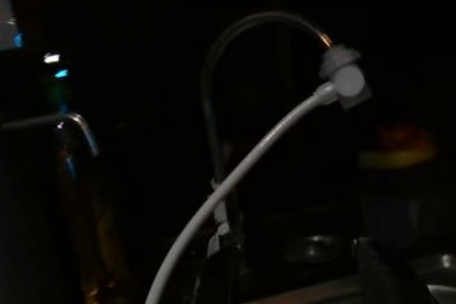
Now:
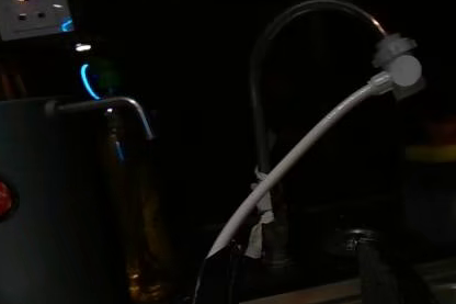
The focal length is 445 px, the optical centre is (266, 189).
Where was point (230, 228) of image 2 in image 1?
[182, 241]
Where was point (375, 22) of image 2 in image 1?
[320, 34]
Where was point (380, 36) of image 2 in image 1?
[325, 48]
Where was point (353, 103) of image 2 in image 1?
[300, 114]
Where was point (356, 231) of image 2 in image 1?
[315, 238]
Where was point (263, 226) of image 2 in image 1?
[220, 237]
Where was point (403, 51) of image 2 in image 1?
[347, 62]
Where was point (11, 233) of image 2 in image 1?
out of view
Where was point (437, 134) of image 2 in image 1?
[389, 141]
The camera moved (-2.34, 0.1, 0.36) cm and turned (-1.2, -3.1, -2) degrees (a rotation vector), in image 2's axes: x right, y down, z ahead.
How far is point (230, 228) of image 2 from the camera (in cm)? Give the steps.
Same point in image 1: (182, 241)
Lens distortion: small
Without the rotation = (182, 241) rotated by (1.2, 3.1, 2) degrees = (205, 229)
Parallax in x = 205 - 230 = -25 px
Pixels from centre = 205 - 266 = -61 px
Depth = (focal length × move right - pixels from centre × move ahead) / parallax = (445 × (-2.34) - (-61) × 0.36) / (-25) = (-1041.3 - (-21.96)) / (-25) = -1019.34 / (-25) = 40.8 cm
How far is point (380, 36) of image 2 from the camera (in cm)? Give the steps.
Same point in image 1: (325, 48)
Lens distortion: small
Without the rotation = (325, 48) rotated by (1.2, 3.1, 2) degrees = (355, 39)
Parallax in x = 355 - 380 = -25 px
Pixels from centre = 355 - 266 = 89 px
Depth = (focal length × move right - pixels from centre × move ahead) / parallax = (445 × (-2.34) - 89 × 0.36) / (-25) = (-1041.3 - 32.04) / (-25) = -1073.34 / (-25) = 42.9 cm
